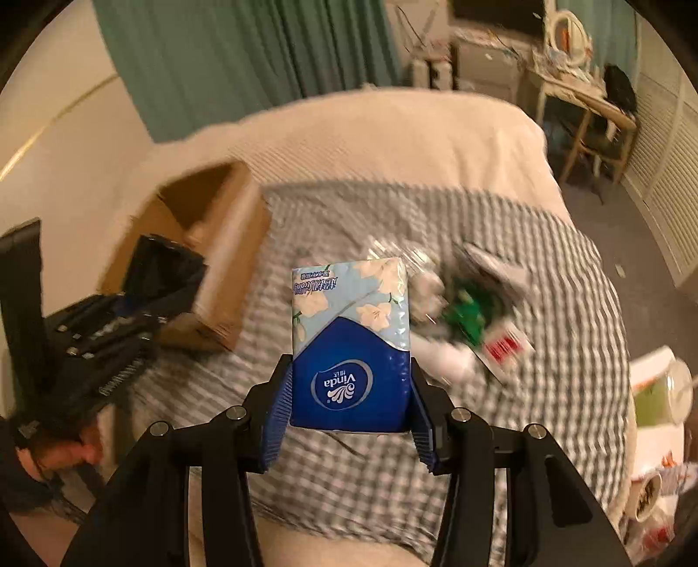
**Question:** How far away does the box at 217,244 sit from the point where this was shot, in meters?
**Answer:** Approx. 0.311 metres.

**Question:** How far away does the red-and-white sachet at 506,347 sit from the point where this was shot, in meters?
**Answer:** Approx. 0.282 metres.

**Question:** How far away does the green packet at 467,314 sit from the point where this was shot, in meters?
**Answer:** Approx. 0.318 metres.

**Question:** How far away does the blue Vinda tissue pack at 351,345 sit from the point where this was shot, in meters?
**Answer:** Approx. 0.103 metres.

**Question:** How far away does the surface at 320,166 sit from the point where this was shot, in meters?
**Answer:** Approx. 0.527 metres.

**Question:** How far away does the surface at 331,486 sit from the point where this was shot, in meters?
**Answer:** Approx. 0.249 metres.

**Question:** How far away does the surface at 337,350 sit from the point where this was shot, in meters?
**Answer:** Approx. 0.104 metres.

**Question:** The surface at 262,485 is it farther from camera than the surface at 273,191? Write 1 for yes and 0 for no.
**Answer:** 0

